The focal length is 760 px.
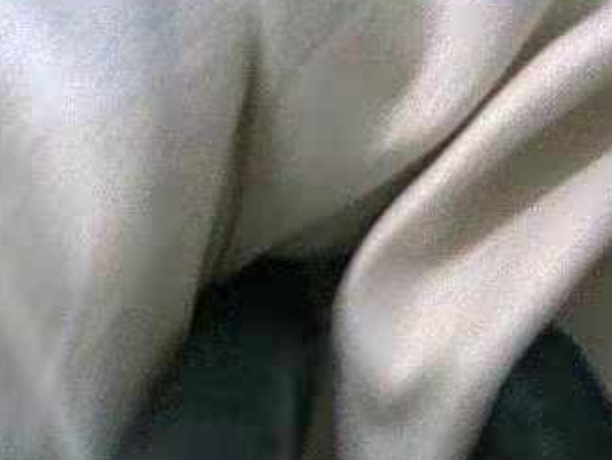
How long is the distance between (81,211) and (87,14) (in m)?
0.016

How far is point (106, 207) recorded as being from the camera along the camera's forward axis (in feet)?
0.206

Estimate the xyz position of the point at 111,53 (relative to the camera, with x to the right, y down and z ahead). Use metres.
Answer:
(-0.016, -0.014, 0.064)

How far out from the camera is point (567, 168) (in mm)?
72

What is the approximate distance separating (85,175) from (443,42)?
0.034 meters

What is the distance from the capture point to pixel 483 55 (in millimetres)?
69

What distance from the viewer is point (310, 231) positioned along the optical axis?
0.076 m

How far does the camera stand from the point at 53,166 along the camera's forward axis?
0.065 m

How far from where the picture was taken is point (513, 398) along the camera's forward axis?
6.5 centimetres

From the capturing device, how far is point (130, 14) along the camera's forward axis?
6.4 centimetres

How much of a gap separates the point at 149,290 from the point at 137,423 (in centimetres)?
1.1

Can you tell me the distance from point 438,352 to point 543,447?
12 mm

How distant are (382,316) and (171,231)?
0.021 meters

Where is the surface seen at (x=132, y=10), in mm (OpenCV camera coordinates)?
(-14, -18, 64)

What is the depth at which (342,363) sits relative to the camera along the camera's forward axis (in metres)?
0.072

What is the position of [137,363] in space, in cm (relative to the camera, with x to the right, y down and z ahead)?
(-1.4, 1.1, 6.5)

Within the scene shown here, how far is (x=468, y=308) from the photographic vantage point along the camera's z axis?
0.070 m
